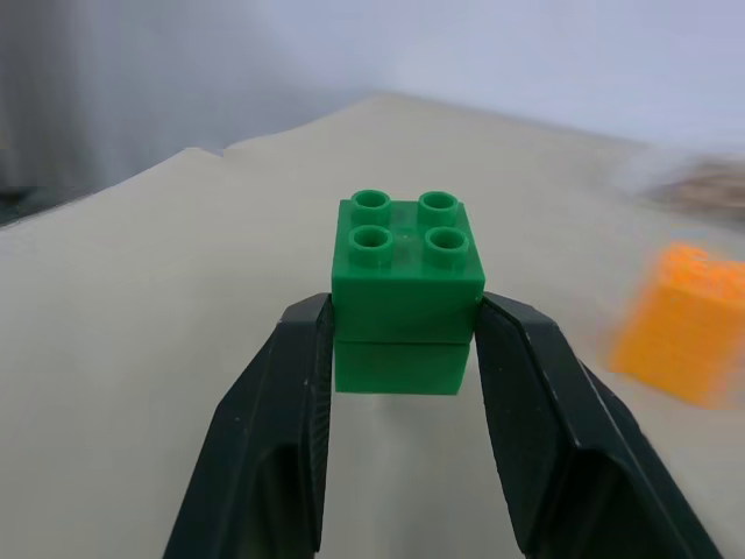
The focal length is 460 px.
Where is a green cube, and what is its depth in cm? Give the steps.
Position in the image: (408, 274)
Edge pixels: (333, 267), (481, 267)
Size in the image = 481 − 333 = 148 px
Physical size ≈ 3.0 cm
Distance from the camera = focal length × physical size ÷ size in the image = 460 × 3.0 ÷ 148 = 9.3 cm
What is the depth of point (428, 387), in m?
0.110
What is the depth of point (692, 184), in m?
0.365
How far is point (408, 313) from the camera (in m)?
0.097
